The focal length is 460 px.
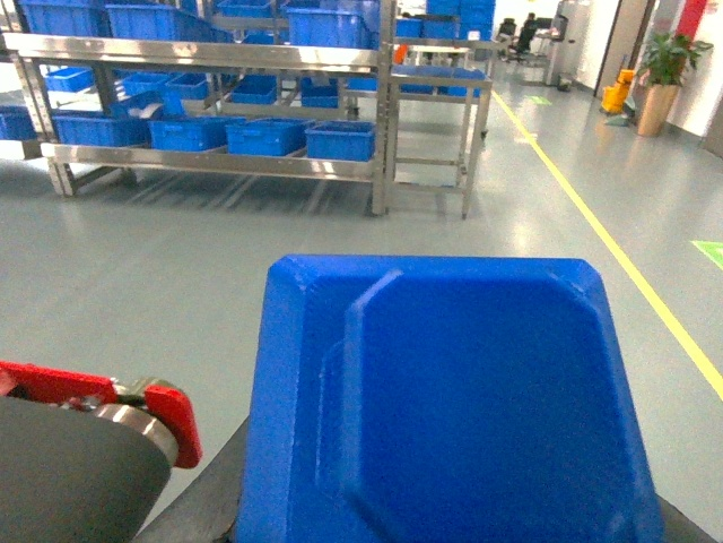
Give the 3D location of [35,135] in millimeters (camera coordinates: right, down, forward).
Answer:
(-1931, -851, 2605)

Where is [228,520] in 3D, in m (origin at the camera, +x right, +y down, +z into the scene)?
(-0.020, 0.033, 0.062)

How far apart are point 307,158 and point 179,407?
2.203 metres

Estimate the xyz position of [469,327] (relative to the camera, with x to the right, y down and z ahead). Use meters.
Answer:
(0.013, 0.006, 0.063)

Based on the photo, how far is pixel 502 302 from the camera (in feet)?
0.208

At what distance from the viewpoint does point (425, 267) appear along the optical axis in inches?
2.56

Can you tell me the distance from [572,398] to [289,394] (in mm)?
38

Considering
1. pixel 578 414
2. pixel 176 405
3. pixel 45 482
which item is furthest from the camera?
pixel 176 405

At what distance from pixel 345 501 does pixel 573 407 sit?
3.3cm

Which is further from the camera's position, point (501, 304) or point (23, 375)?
point (23, 375)

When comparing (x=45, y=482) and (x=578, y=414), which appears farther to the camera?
(x=45, y=482)

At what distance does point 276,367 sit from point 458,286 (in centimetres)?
2.8

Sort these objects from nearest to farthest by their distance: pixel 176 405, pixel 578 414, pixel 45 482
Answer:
pixel 578 414
pixel 45 482
pixel 176 405

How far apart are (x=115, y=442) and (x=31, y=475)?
0.055m

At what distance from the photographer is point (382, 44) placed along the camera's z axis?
223.8cm

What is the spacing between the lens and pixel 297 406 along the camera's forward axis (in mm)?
61

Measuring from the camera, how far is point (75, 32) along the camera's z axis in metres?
2.243

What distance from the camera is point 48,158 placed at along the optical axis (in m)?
2.568

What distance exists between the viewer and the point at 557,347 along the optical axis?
6.3 cm

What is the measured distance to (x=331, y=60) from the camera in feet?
7.139

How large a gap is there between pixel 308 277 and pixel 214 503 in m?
0.035

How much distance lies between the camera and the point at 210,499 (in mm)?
65

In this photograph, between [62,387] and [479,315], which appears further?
[62,387]
